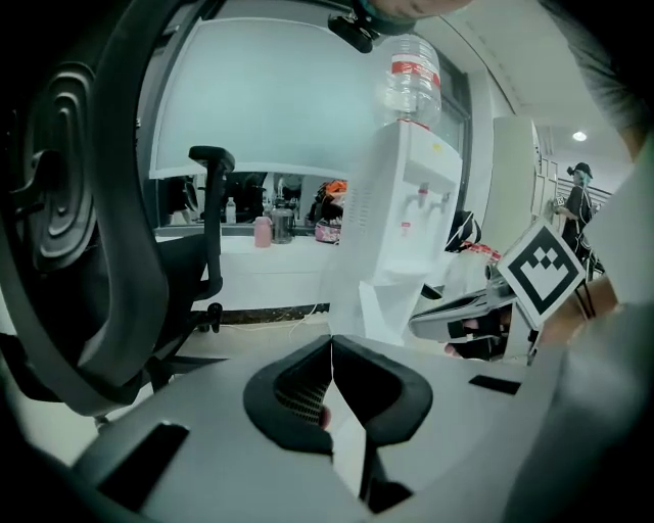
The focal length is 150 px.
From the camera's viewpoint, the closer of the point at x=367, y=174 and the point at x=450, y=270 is the point at x=367, y=174.
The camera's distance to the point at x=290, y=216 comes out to 73 cm.
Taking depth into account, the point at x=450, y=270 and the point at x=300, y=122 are 150 cm apart.
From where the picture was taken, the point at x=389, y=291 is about 65 cm away.
